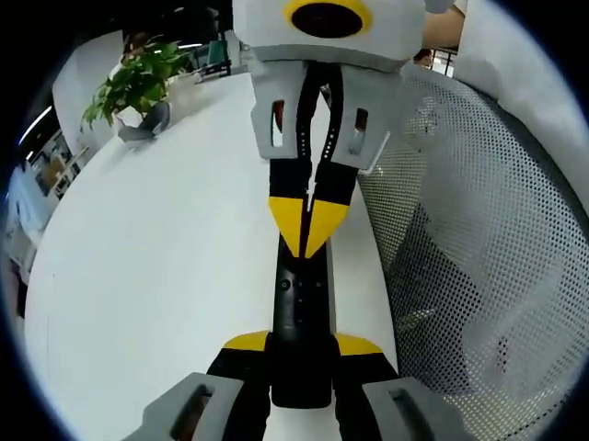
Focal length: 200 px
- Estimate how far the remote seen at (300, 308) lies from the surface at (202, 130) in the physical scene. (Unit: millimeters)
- 399 mm
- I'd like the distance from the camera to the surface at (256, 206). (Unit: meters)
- 0.198 m
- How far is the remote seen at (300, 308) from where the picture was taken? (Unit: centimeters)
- 11.8 cm
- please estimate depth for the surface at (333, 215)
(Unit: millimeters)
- 115 mm
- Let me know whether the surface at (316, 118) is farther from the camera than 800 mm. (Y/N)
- N
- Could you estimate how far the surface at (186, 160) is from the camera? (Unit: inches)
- 10.3 in
